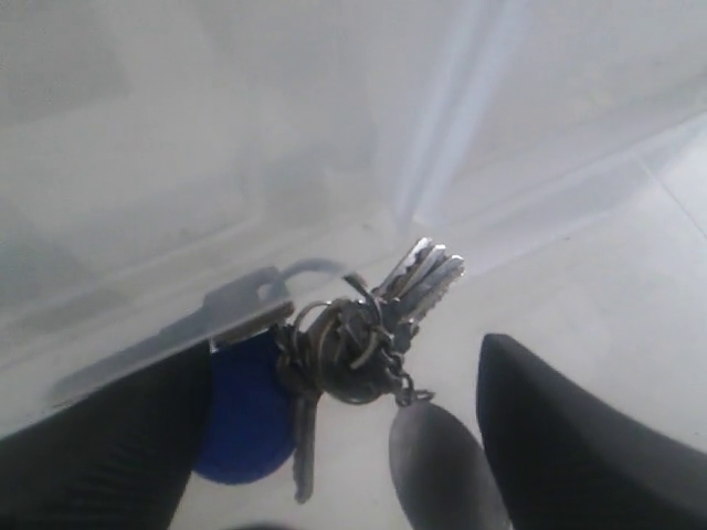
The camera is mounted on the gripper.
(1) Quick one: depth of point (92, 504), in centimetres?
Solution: 6.2cm
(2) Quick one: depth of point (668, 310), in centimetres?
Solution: 24.2cm
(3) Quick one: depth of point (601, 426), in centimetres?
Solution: 7.2cm
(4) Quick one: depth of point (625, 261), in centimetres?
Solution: 25.1cm
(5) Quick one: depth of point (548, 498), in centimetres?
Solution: 8.4cm
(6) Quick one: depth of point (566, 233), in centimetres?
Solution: 25.6cm
